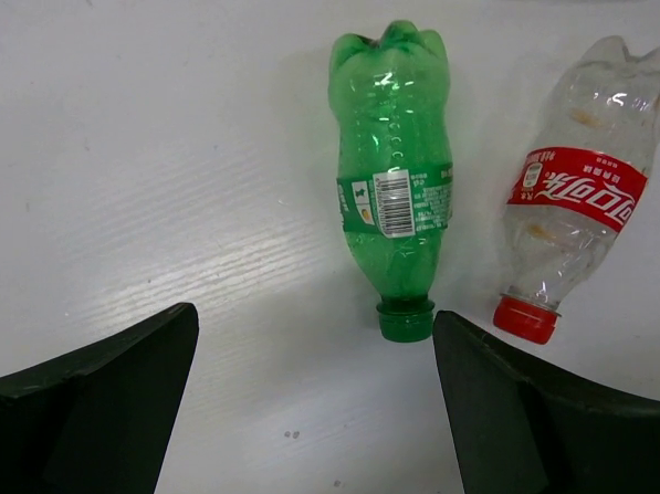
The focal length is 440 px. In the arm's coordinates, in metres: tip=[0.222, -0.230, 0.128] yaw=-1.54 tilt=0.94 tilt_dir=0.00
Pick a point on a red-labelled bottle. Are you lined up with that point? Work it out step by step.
Red-labelled bottle: at (574, 210)
Spot straight below the gripper: (312, 307)
Error right in the image ≈ 0.123 m
Error up in the image ≈ 0.049 m
Image right, in the arm's axes = (cos(yaw), sin(yaw)) = (cos(-1.54), sin(-1.54)) = (0.031, -1.000)
Image up, in the arm's axes = (-sin(yaw), cos(yaw)) = (1.000, 0.031)
Move = error right * image right + error up * image up = 0.123 * (0.031, -1.000) + 0.049 * (1.000, 0.031) = (0.053, -0.121) m
Goal = tip + move = (0.222, -0.230) + (0.053, -0.121) = (0.275, -0.351) m
Length of the move = sqrt(0.053^2 + (-0.121)^2) = 0.132 m
Lined up (within 0.02 m)? 0.132 >= 0.02, so no
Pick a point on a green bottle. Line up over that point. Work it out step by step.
Green bottle: at (394, 188)
Spot straight below the gripper: (312, 307)
Error right in the image ≈ 0.037 m
Error up in the image ≈ 0.058 m
Image right, in the arm's axes = (cos(yaw), sin(yaw)) = (cos(-1.54), sin(-1.54)) = (0.031, -1.000)
Image up, in the arm's axes = (-sin(yaw), cos(yaw)) = (1.000, 0.031)
Move = error right * image right + error up * image up = 0.037 * (0.031, -1.000) + 0.058 * (1.000, 0.031) = (0.059, -0.035) m
Goal = tip + move = (0.222, -0.230) + (0.059, -0.035) = (0.281, -0.265) m
Length of the move = sqrt(0.059^2 + (-0.035)^2) = 0.069 m
Already lined up (within 0.02 m)? 0.069 >= 0.02, so no
